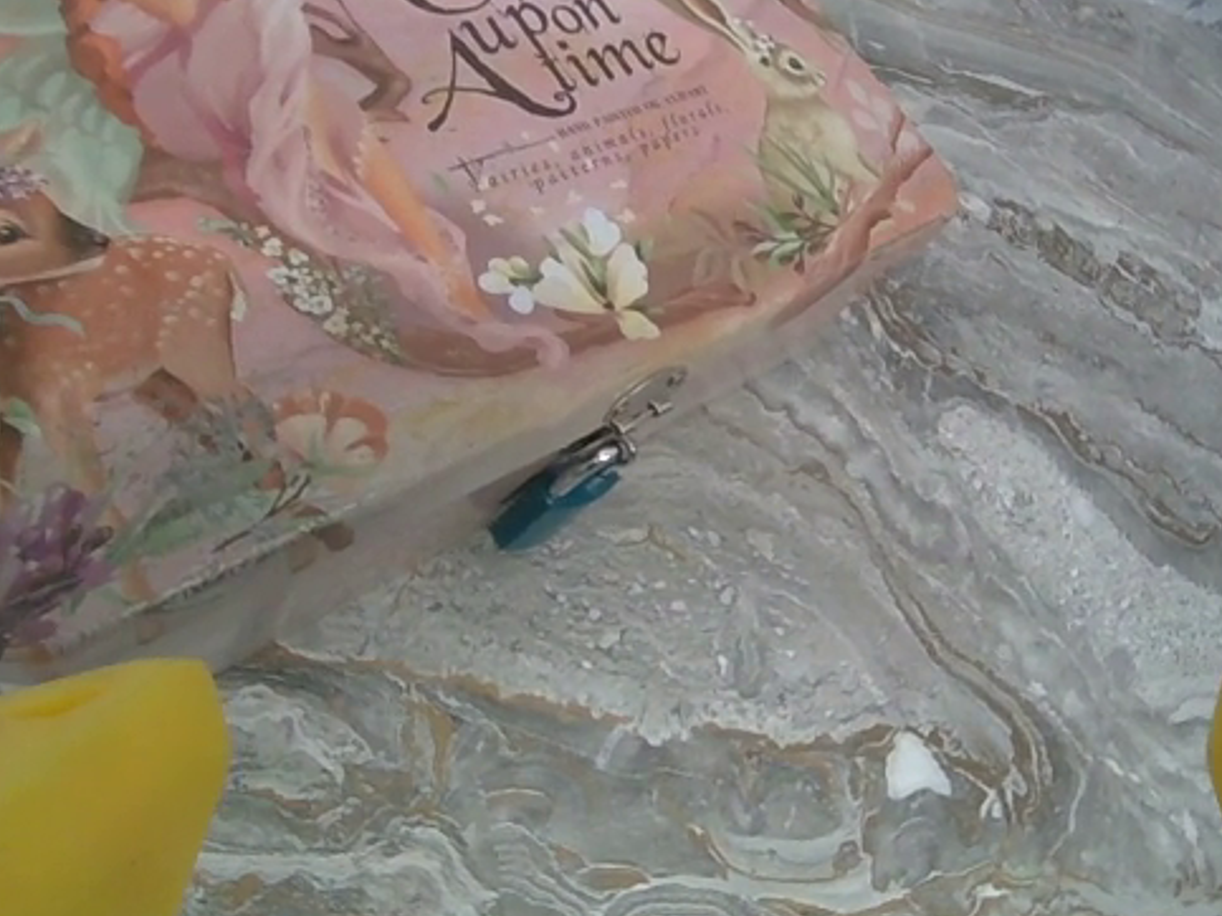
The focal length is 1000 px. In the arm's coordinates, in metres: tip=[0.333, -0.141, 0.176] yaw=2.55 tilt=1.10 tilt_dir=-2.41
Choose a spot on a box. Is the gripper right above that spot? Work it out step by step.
Box: pixel (370, 140)
Going straight down, the gripper lands at: (391, 883)
Gap right in the image: about -0.043 m
Gap up in the image: about 0.123 m
Image right, in the arm's axes = (cos(yaw), sin(yaw)) = (cos(2.55), sin(2.55)) = (-0.830, 0.558)
Image up, in the arm's axes = (-sin(yaw), cos(yaw)) = (-0.558, -0.830)
Move = gap right * image right + gap up * image up = -0.043 * (-0.830, 0.558) + 0.123 * (-0.558, -0.830) = (-0.033, -0.126) m
Target = tip + move = (0.333, -0.141) + (-0.033, -0.126) = (0.300, -0.267) m
Distance to move = sqrt((-0.033)^2 + (-0.126)^2) = 0.130 m
Lined up (within 0.02 m)? 0.130 >= 0.02, so no
